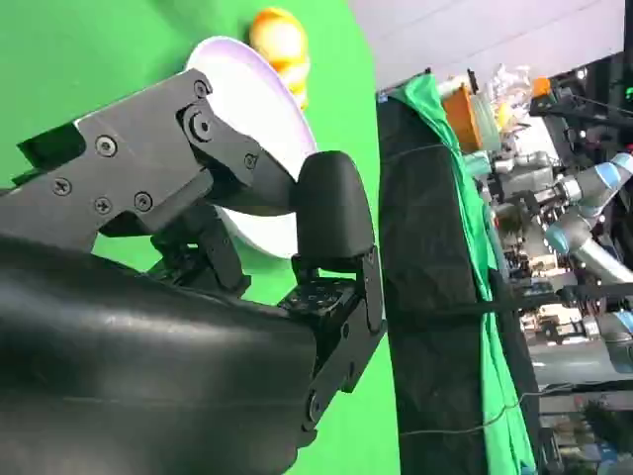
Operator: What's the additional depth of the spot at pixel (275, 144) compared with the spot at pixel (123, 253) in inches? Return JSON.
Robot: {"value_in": 6.0}
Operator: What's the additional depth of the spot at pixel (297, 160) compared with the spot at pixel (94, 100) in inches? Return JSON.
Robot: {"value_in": 6.7}
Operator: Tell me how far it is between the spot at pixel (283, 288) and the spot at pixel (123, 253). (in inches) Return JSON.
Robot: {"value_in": 5.8}
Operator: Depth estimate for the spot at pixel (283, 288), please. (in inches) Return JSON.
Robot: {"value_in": 13.0}
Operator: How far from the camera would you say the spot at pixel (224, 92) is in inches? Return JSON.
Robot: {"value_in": 12.2}
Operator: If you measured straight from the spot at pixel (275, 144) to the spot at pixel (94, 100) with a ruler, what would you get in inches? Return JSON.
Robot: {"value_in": 6.9}
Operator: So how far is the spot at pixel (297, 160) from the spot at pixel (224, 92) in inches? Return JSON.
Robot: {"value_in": 4.0}
